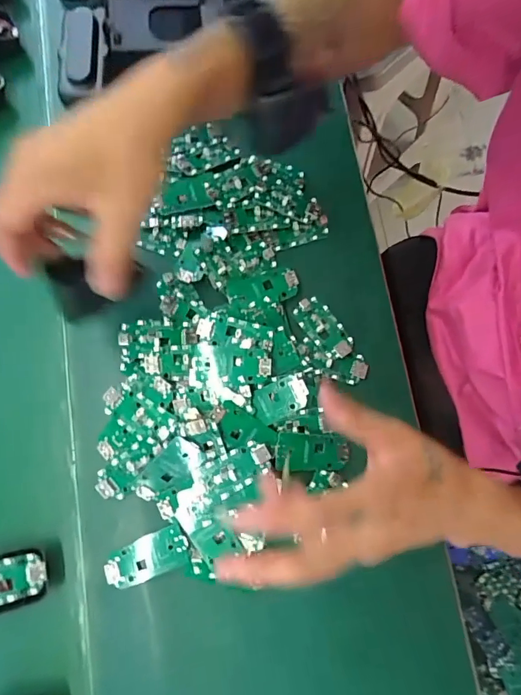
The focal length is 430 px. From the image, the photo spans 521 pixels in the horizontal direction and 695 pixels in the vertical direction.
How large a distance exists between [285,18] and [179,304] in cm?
22.0

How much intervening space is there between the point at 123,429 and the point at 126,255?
14.6cm

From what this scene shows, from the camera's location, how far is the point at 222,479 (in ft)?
1.123

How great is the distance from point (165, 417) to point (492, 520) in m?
0.252

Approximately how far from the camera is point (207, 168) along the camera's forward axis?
1.397 feet

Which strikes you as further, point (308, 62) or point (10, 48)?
point (10, 48)

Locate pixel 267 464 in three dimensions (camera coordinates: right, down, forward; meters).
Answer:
(0.005, 0.094, 0.345)

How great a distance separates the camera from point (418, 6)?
0.314 metres

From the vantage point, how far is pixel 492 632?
0.638 m

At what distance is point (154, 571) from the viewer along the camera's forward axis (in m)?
0.337

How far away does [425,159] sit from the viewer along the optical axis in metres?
1.204

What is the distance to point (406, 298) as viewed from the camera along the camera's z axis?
0.581 metres

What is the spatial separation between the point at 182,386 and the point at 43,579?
0.182 m

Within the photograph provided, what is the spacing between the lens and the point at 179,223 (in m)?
0.410

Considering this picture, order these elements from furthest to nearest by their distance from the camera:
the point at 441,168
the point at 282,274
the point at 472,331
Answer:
the point at 441,168, the point at 472,331, the point at 282,274

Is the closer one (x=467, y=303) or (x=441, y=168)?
(x=467, y=303)

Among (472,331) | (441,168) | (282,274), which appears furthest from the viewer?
(441,168)

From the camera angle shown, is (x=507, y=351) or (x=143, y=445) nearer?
(x=143, y=445)

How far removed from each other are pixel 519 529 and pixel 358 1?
15.06 inches

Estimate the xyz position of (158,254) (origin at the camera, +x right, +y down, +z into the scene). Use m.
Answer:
(-0.094, -0.085, 0.411)

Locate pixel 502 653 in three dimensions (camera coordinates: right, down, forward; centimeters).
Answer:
(36.1, 45.8, 61.7)

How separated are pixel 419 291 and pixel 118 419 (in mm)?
416

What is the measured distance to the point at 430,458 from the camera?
0.881ft
